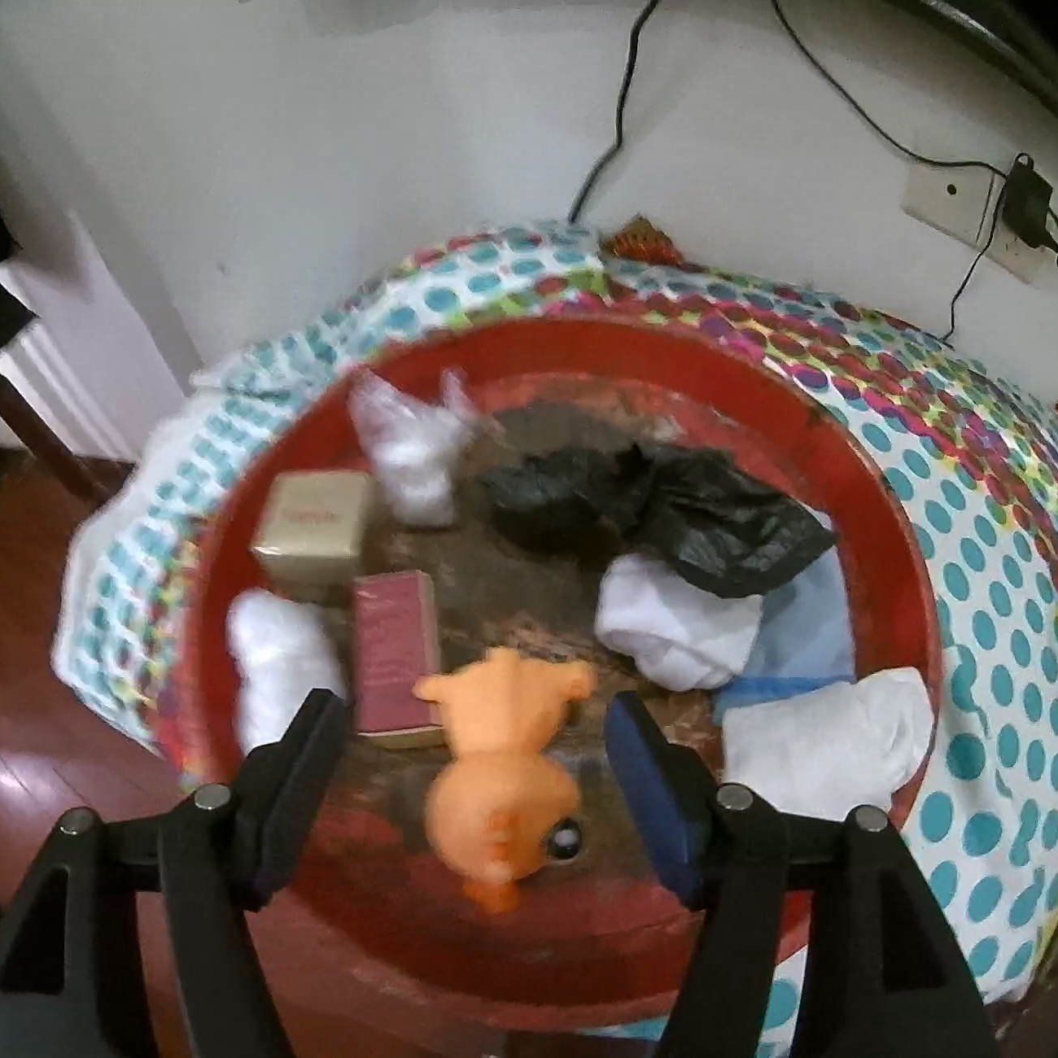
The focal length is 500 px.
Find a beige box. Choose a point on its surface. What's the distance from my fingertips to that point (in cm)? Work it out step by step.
Where the fingertips would meet: pixel (471, 692), depth: about 13.1 cm
Beige box: pixel (312, 525), depth: about 19.3 cm
Forward = object depth - fingertip depth = 19.3 - 13.1 = 6.2 cm
Right of the fingertips: about -6.4 cm
Down from the fingertips: about -4.9 cm
Straight-line distance = sqrt(forward^2 + right^2 + down^2) = sqrt(6.2^2 + (-6.4)^2 + (-4.9)^2) = 10.2 cm
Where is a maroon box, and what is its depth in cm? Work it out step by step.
Location: (395, 652)
Edge pixels: (352, 654), (438, 652)
Apparent size = sqrt((438 - 352)^2 + (654 - 652)^2) = 86 px
Real size: about 3.2 cm
Depth = focal length * real size / apparent size = 500 * 3.2 / 86 = 18.6 cm
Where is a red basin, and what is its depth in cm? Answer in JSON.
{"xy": [898, 522], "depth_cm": 16.5}
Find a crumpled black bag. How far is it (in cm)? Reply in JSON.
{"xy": [661, 513], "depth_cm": 15.6}
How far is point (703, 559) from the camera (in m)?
0.147
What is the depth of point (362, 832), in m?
0.171
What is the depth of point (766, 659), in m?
0.163
